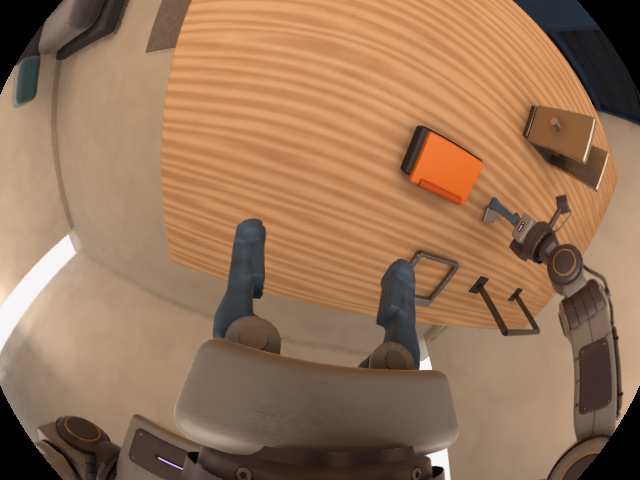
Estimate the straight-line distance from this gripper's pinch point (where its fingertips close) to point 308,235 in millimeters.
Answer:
296

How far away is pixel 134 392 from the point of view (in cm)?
98.0

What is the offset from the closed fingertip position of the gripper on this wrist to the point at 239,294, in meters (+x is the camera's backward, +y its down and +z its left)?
(0.049, 0.012, 0.035)

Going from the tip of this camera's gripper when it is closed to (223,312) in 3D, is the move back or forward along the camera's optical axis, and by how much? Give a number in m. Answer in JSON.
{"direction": "back", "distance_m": 0.058}

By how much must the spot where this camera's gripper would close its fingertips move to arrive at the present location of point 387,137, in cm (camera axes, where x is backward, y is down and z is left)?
(-18.3, -17.5, -10.5)

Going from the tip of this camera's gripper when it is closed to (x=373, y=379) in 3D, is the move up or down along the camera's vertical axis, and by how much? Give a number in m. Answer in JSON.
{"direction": "down", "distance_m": 0.026}

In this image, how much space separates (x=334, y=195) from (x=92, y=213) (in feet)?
8.853

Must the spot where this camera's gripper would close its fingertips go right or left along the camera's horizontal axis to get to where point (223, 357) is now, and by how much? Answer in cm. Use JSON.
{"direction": "left", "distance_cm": 2.6}

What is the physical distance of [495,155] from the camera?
0.290m

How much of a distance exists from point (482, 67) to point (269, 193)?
0.470 metres

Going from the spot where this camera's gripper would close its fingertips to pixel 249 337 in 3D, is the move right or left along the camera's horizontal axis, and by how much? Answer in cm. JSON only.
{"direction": "left", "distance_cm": 2.7}

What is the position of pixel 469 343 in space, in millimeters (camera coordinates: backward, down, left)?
(-1356, 893, -1290)

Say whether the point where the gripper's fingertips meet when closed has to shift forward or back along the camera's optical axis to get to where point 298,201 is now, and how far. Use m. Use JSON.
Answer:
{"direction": "forward", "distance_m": 0.256}

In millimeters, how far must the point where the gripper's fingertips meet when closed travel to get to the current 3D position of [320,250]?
312

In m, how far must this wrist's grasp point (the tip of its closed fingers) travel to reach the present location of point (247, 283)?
0.055

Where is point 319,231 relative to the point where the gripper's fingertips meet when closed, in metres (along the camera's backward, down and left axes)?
(-0.288, -0.025, 0.006)

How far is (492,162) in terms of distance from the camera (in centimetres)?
29.9

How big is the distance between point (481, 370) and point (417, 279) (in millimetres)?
1543

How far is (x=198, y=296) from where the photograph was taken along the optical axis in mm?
1791

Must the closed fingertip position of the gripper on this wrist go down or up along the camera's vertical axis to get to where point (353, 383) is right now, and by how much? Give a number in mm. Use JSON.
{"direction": "down", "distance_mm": 26}
